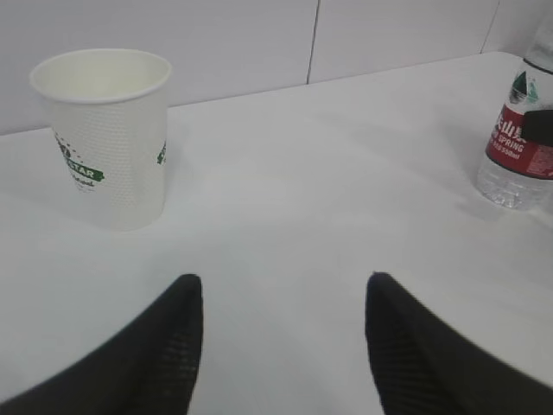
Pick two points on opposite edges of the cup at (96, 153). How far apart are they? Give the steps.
Physical size: about 12.8 cm
Edge pixels: (94, 221), (101, 49)
Apparent size = sqrt((101 - 94)^2 + (221 - 49)^2) = 172 px
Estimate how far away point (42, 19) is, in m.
0.39
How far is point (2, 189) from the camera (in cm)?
35.8
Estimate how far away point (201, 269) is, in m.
0.30
